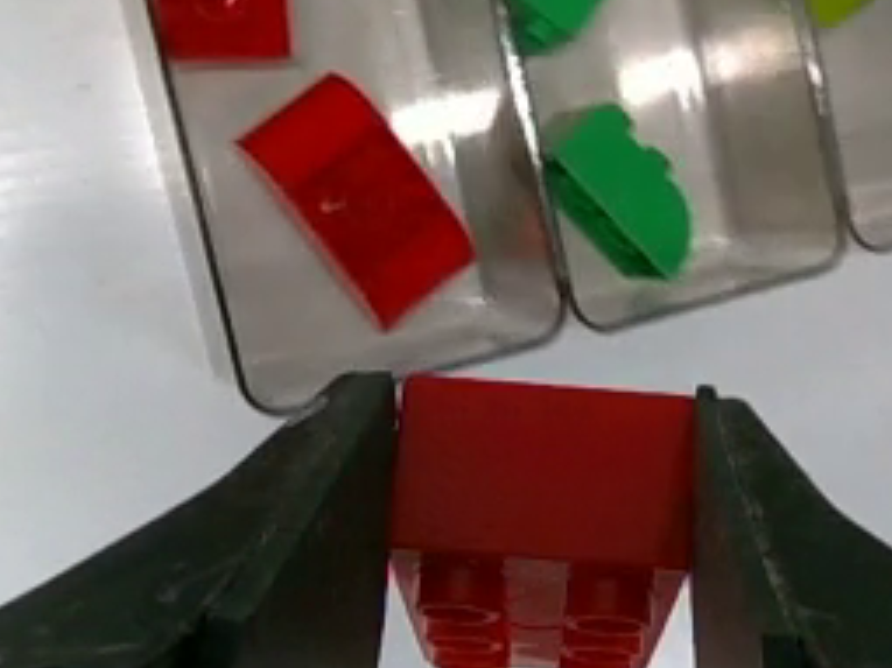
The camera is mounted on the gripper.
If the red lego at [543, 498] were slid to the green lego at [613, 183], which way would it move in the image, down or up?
Up

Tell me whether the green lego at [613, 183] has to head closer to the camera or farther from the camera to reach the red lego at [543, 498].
Closer

